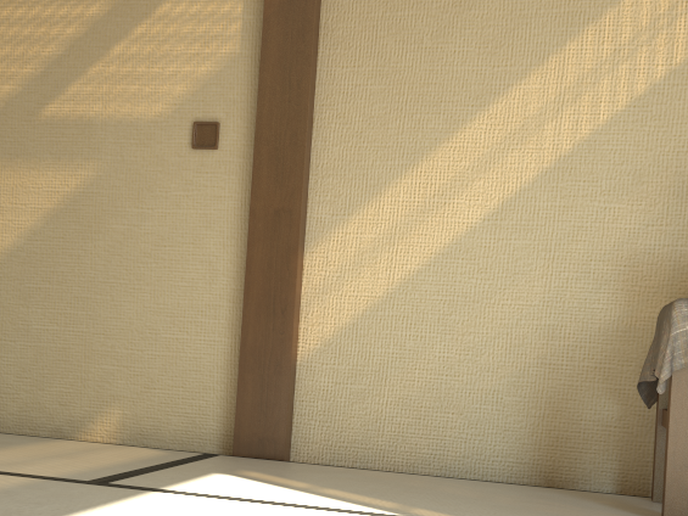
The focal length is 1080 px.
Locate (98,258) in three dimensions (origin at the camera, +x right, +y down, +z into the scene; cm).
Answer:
(-92, 0, 399)

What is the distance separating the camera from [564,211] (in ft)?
12.0

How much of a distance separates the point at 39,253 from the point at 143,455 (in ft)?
3.26

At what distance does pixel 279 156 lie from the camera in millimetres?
3795

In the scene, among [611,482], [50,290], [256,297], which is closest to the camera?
[611,482]

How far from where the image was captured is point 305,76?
12.5 feet

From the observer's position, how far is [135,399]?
154 inches

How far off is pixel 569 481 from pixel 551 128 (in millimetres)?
1170

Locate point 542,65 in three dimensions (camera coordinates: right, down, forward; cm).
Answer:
(66, -64, 371)

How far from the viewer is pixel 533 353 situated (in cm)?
362

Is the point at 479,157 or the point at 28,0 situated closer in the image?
the point at 479,157

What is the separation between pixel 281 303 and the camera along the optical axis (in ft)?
12.3

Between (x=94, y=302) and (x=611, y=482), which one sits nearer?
(x=611, y=482)

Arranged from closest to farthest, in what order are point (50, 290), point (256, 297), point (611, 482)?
point (611, 482) < point (256, 297) < point (50, 290)

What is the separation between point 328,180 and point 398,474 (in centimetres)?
105

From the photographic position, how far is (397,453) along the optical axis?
3681 millimetres

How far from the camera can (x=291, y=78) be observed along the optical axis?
381cm

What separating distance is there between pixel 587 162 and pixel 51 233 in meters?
1.96

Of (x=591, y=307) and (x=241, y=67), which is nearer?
(x=591, y=307)

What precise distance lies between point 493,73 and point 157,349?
1535 millimetres

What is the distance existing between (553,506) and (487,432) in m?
0.64

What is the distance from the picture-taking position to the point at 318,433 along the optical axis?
3.75m

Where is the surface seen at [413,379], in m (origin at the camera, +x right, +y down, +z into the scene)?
(0.24, 0.41, 3.70)
